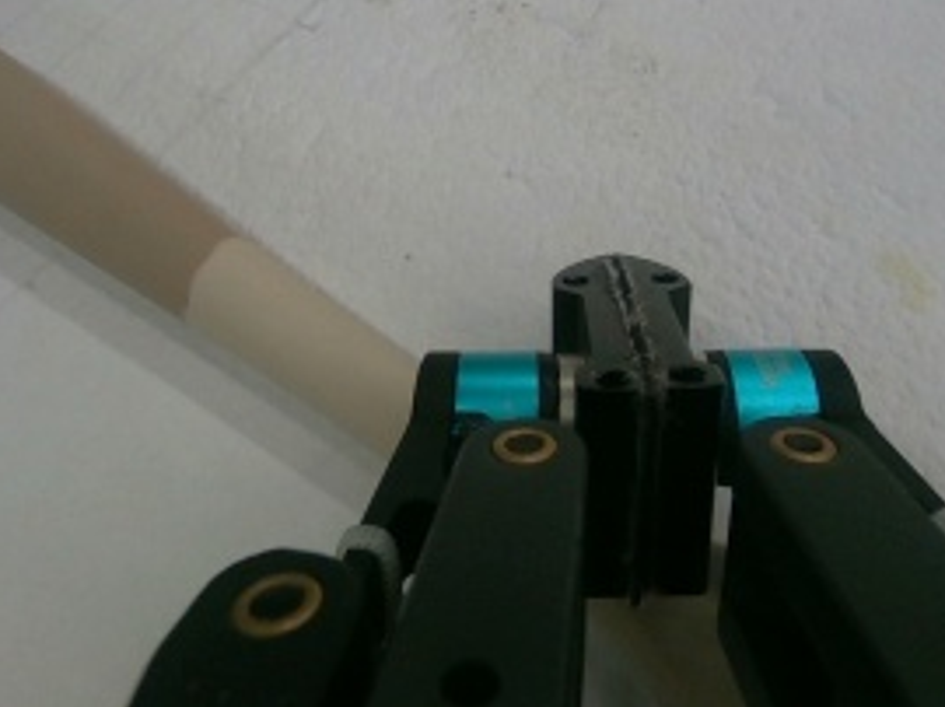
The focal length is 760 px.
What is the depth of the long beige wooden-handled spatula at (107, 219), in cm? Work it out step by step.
Actual size ~ 1.9 cm
Edge pixels: (84, 255), (146, 162)
Size in pixels = sqrt((146 - 84)**2 + (255 - 162)**2) = 112 px
Depth = focal length * actual size / size in pixels = 760 * 1.9 / 112 = 12.9 cm
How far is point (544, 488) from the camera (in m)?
0.064
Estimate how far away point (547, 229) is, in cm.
12.5
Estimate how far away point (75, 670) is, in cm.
9.8
